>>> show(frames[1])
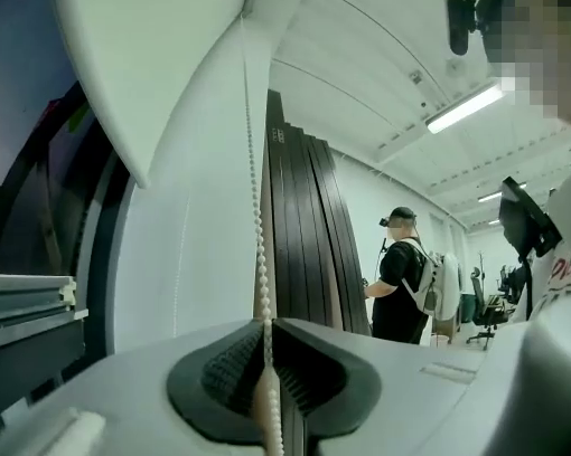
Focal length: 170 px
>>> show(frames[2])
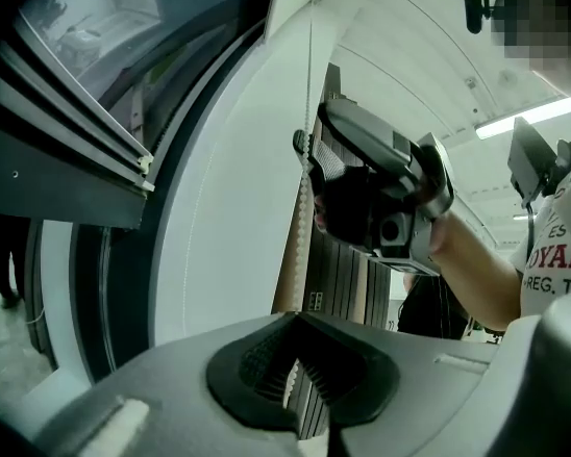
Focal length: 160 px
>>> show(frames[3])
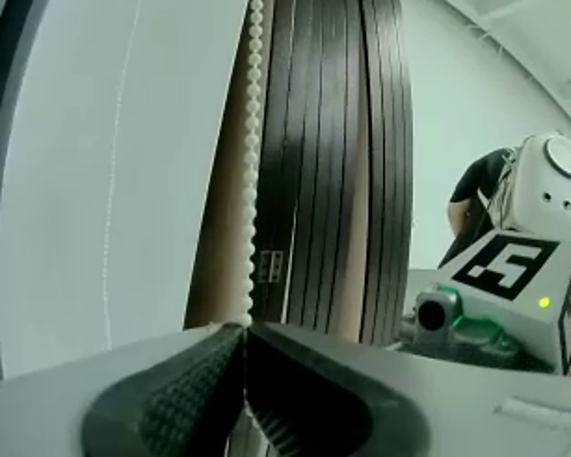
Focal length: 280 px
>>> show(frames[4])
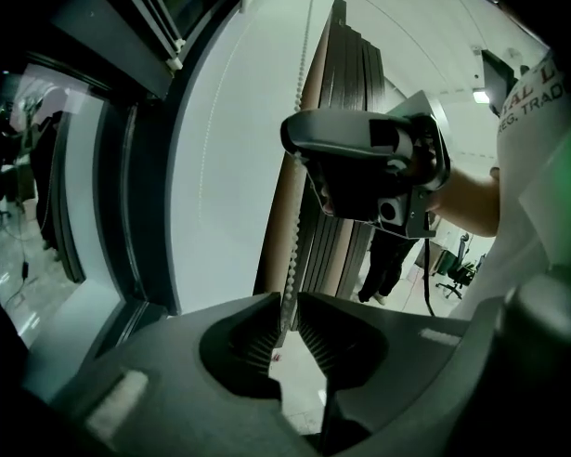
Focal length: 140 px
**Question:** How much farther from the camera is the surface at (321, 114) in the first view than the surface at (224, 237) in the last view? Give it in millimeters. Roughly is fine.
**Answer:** 1449

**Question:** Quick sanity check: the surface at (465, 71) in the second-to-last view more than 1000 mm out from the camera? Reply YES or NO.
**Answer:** YES

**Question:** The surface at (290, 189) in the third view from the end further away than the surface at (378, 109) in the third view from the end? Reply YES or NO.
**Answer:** NO

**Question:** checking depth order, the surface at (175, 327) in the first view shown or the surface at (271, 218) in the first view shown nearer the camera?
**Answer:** surface at (175, 327) in the first view shown

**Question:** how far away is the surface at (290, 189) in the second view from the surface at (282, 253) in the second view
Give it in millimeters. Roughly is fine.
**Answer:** 140

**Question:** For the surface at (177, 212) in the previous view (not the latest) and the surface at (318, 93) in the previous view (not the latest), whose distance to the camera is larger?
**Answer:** surface at (318, 93) in the previous view (not the latest)

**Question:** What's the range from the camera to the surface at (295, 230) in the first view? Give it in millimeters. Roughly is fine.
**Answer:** 431

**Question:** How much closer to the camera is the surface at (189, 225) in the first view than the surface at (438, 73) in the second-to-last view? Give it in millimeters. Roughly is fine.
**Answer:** 1548

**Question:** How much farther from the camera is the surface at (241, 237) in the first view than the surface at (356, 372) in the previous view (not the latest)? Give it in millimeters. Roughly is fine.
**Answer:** 229

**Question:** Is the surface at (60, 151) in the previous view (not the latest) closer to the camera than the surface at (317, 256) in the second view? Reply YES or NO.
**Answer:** YES

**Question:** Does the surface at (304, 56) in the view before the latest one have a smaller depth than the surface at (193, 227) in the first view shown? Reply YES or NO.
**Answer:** NO

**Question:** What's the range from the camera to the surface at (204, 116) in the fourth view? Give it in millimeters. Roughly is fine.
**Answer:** 227

